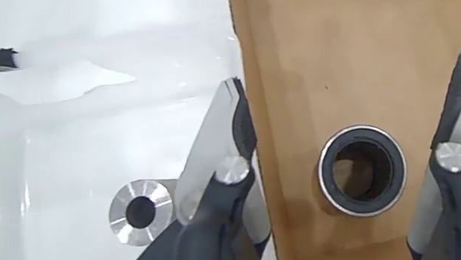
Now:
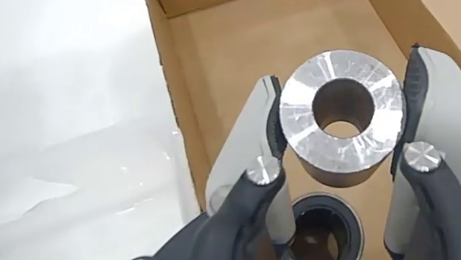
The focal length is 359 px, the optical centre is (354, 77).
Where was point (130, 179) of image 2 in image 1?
[183, 74]
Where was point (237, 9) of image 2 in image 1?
out of view
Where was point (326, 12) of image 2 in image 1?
out of view
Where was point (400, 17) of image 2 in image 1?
out of view
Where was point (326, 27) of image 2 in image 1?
out of view
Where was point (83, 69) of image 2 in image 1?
out of view
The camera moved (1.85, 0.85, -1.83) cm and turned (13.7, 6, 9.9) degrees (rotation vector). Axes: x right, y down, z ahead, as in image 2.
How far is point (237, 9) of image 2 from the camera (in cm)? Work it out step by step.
In image 1: out of view, so can't triangulate
Estimated depth ~ 36.1 cm
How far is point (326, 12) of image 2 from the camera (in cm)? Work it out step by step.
In image 1: out of view, so can't triangulate
Estimated depth ~ 37.0 cm
